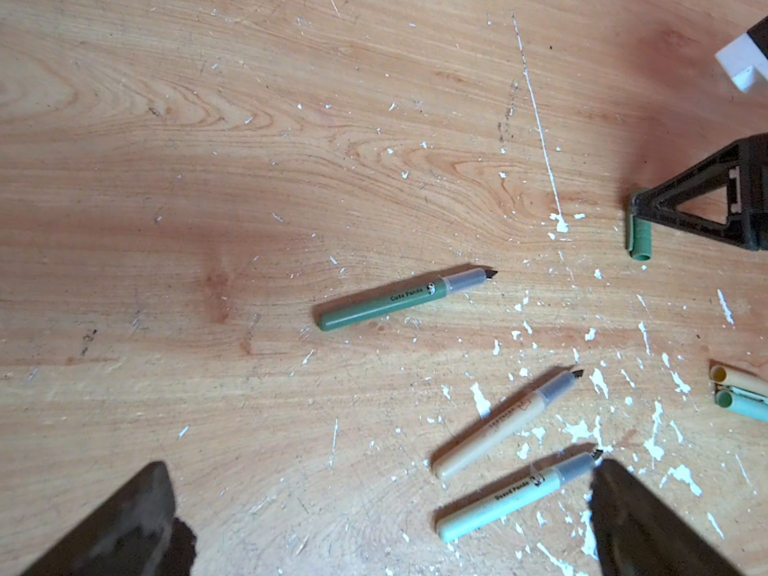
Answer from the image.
Query: Relative to the dark green pen @ (443, 285), is the gripper positioned on the left or the right in this image?
Result: left
Query: Tell me: does a rightward step of the gripper take it toward the beige pen @ (528, 407)? Yes or no?
Result: Yes.
Query: Up or down: where is the dark green pen @ (443, 285) in the image relative to the beige pen @ (528, 407)?
Result: up
